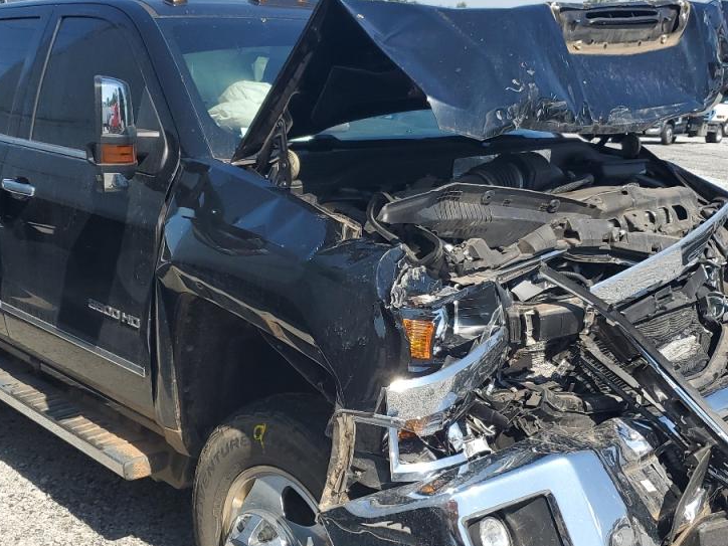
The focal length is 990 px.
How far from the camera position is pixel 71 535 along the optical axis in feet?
13.1

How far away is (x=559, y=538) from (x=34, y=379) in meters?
2.81

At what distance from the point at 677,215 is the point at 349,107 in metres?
1.34

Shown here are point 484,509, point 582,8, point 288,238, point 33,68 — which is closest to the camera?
point 484,509

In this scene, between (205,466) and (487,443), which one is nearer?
(487,443)

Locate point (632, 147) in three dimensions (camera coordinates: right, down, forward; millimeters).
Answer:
(1173, -548, 4353)

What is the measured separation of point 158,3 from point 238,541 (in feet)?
6.95

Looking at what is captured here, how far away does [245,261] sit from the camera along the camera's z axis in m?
2.94

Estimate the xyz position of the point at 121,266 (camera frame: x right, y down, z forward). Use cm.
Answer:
(-86, -2, 348)

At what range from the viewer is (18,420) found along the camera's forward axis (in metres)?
5.32

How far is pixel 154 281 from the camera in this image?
333cm

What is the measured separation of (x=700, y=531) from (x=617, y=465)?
38 centimetres

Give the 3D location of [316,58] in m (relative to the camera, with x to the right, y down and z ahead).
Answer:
(-0.15, -0.66, 3.07)

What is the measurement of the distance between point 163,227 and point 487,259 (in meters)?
1.09

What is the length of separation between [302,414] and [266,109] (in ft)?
3.27

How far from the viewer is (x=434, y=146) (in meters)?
3.99

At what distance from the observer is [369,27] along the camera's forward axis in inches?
115

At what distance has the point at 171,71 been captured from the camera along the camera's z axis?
355cm

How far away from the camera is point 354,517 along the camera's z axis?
2.50 m

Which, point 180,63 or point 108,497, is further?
point 108,497

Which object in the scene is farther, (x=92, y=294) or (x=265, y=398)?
(x=92, y=294)

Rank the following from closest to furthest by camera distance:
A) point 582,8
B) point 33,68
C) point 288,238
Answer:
point 288,238 → point 582,8 → point 33,68

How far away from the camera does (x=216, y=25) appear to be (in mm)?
3905
